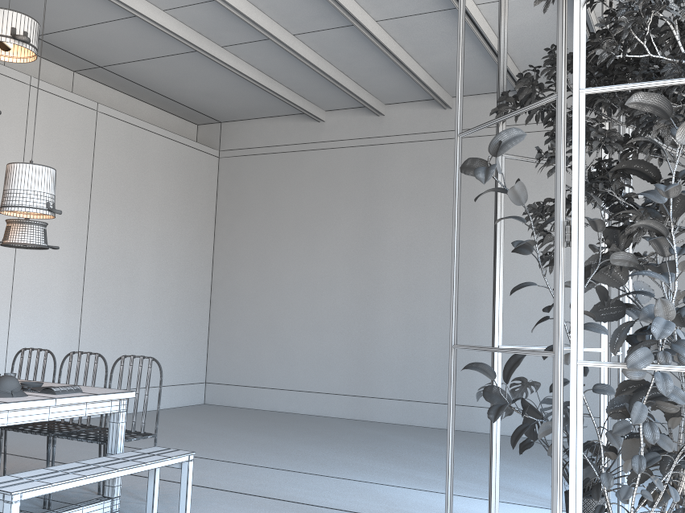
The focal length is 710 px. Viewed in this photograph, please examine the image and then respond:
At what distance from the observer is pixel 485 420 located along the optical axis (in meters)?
8.82

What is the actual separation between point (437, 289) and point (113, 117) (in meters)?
4.69

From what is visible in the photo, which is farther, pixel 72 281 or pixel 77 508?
pixel 72 281

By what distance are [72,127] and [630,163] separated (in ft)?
22.2

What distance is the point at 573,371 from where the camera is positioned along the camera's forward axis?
2.84 metres

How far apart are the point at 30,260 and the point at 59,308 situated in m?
0.68

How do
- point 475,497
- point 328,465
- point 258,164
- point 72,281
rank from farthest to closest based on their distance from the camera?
point 258,164 > point 72,281 > point 328,465 > point 475,497

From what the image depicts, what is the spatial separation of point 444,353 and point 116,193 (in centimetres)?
467

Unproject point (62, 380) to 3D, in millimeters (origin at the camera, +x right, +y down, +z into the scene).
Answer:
(-3258, 1446, 8315)

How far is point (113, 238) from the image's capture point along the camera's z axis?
905 cm

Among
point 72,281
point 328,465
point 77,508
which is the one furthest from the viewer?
point 72,281

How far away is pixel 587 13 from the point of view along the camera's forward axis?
21.8 ft

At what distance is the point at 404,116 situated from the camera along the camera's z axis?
9740 mm

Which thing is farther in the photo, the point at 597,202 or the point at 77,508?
the point at 77,508

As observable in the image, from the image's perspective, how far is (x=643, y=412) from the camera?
2884 millimetres

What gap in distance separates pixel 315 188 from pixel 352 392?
9.62 ft

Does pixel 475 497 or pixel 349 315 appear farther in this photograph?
pixel 349 315

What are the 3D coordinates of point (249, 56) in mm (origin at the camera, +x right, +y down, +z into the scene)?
(-1079, -2333, 8323)

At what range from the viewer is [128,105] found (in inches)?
392

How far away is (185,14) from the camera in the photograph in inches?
285

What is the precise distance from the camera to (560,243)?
294 cm

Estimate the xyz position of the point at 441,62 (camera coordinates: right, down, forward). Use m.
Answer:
(1.14, -2.25, 8.24)

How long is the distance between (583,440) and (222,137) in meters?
6.75
